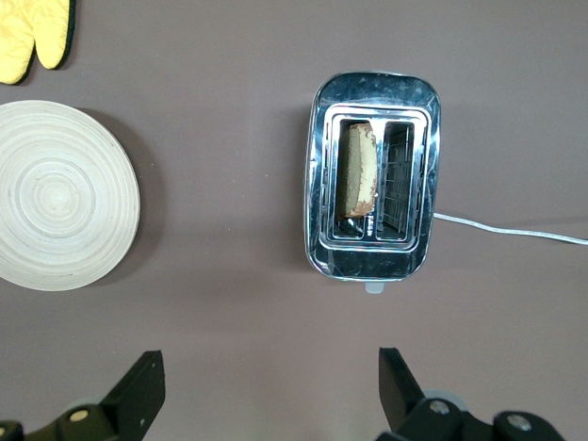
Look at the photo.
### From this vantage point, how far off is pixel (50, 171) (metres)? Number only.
0.596

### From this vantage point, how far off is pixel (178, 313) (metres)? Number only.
0.639

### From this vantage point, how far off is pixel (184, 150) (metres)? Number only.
0.603

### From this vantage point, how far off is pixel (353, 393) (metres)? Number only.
0.656

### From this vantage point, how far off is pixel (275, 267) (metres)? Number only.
0.627

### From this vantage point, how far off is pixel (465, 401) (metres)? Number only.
0.657

